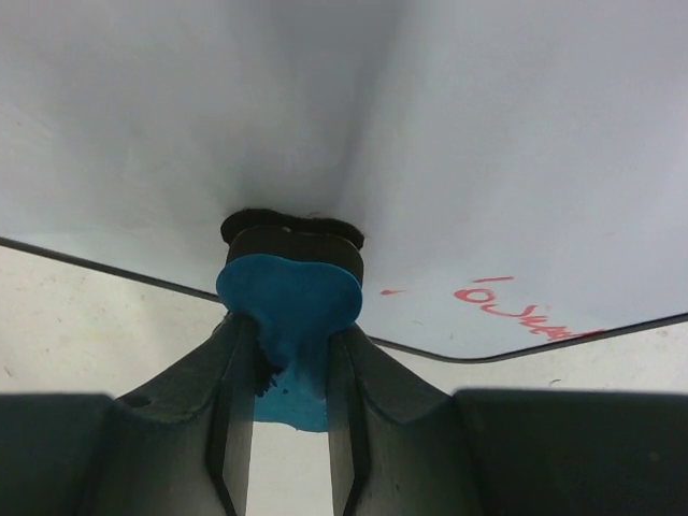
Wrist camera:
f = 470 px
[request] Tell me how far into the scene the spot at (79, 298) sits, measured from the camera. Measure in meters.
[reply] 0.186
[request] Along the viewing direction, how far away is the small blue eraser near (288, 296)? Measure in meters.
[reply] 0.114
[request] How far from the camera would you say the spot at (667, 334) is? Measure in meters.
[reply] 0.254
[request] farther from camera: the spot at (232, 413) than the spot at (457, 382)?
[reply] nope
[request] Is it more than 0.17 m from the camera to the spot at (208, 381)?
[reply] nope
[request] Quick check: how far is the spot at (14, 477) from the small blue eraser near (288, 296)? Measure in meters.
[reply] 0.086
